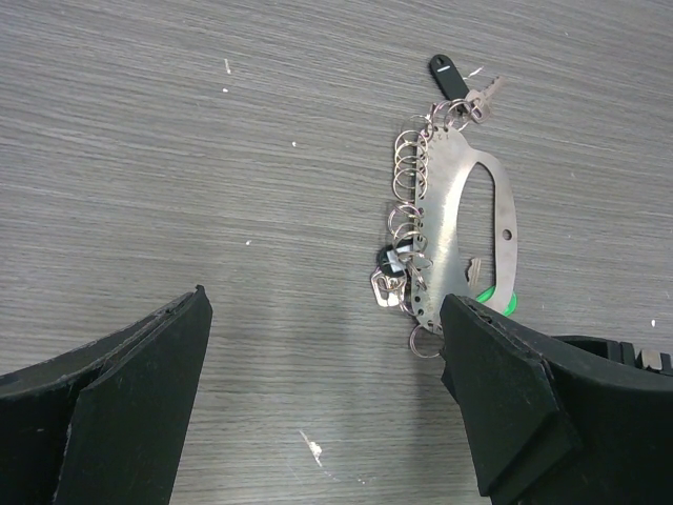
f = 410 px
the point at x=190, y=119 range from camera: 25.6 cm
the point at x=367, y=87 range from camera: 29.3 cm
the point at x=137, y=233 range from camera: 23.5 cm
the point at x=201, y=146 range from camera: 25.4 cm
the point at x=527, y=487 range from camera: 8.9 cm
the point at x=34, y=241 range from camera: 22.1 cm
